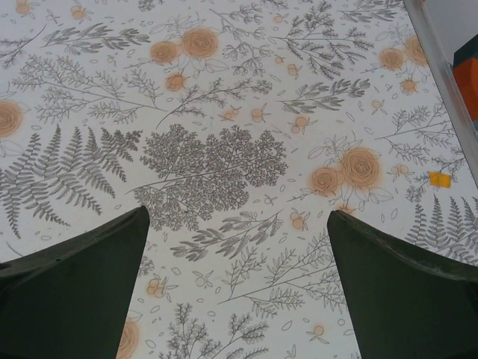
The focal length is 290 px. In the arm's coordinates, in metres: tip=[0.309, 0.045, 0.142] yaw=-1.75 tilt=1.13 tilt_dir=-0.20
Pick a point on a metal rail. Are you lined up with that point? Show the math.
Metal rail: pixel (444, 82)
Going straight down, the gripper lands at: (232, 234)
Offset right in the image ≈ 0.246 m
Offset up in the image ≈ 0.178 m
Image right, in the arm's axes = (cos(yaw), sin(yaw)) = (cos(-1.75), sin(-1.75)) = (-0.178, -0.984)
Image up, in the arm's axes = (-sin(yaw), cos(yaw)) = (0.984, -0.178)
Move = offset right * image right + offset up * image up = 0.246 * (-0.178, -0.984) + 0.178 * (0.984, -0.178) = (0.131, -0.274) m
Target = tip + move = (0.309, 0.045) + (0.131, -0.274) = (0.440, -0.229) m
Distance to move = sqrt(0.131^2 + (-0.274)^2) = 0.304 m
Lined up (within 0.02 m)? 0.304 >= 0.02, so no
